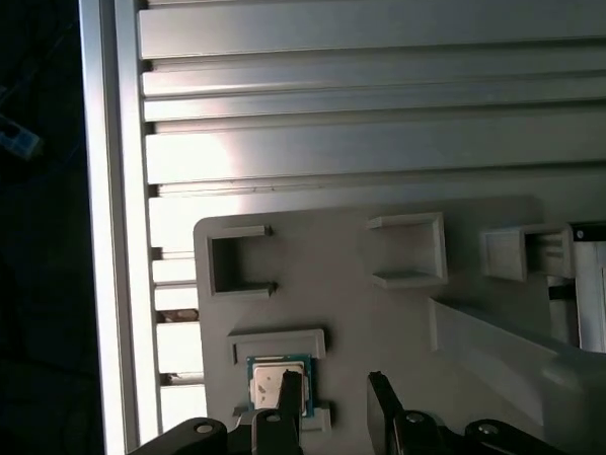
Operator: is the camera less than 40 centimetres away from the spot at (282, 115)
Robot: yes
Operator: Estimate the distance between the camera and the spot at (591, 52). I need it in centimeters. Spell it out.
Robot: twenty-six centimetres
Operator: Guess how far the ribbed aluminium table @ (388, 141) is from the lens. I need it in centimeters. Spell it out.
Robot: twenty-six centimetres
Operator: Estimate the camera's range to the spot at (495, 240). I need it in centimeters. Spell it out.
Robot: twenty-three centimetres
Operator: Between the spot at (571, 337) and the spot at (230, 299), what's closest to the camera?
Robot: the spot at (230, 299)
Operator: From the camera, how far is the spot at (495, 216), in centimeters? Spell it out.
Robot: twenty-five centimetres
Operator: Tell me how far into the scene the spot at (183, 371) sits, measured from the camera. I need it in centimeters. Spell it out.
Robot: twenty-five centimetres
